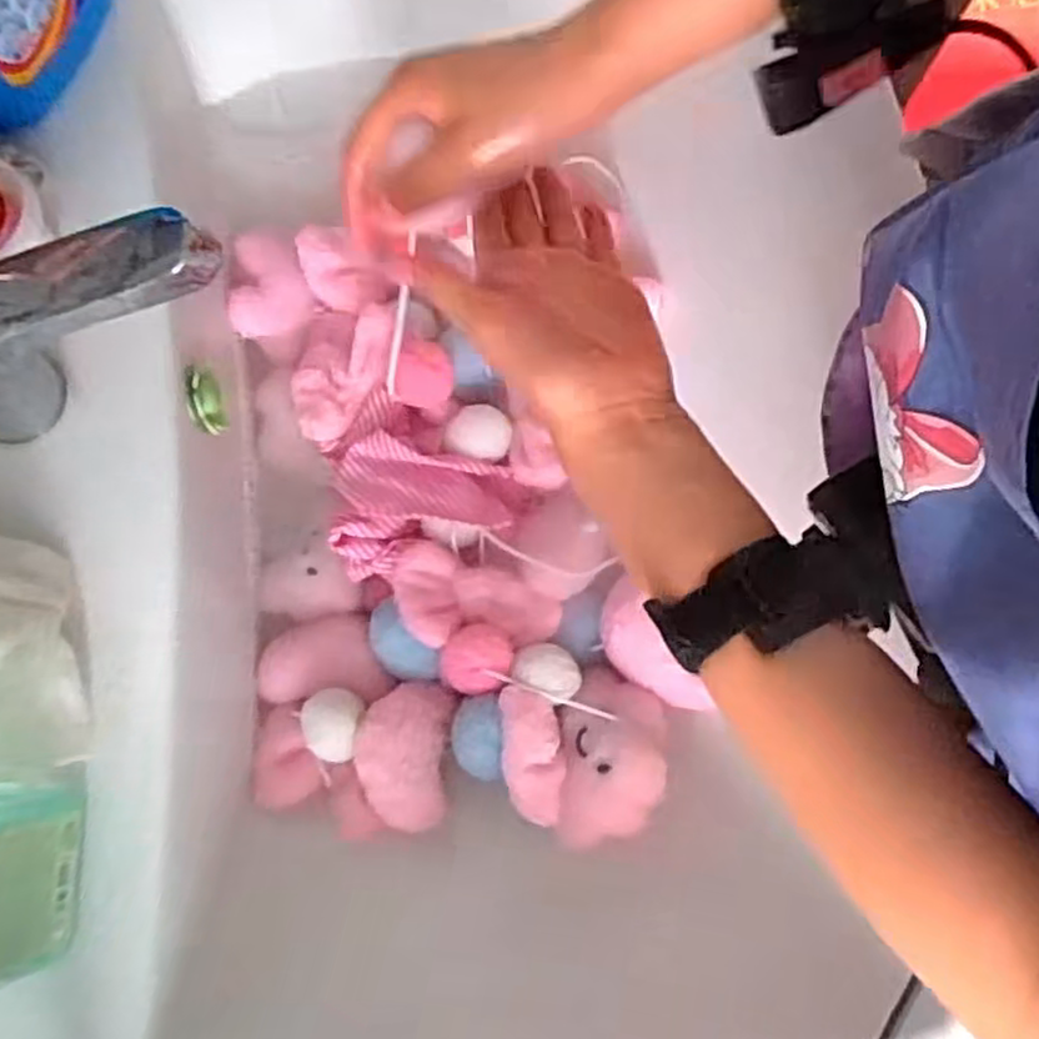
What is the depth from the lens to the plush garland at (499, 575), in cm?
47.7
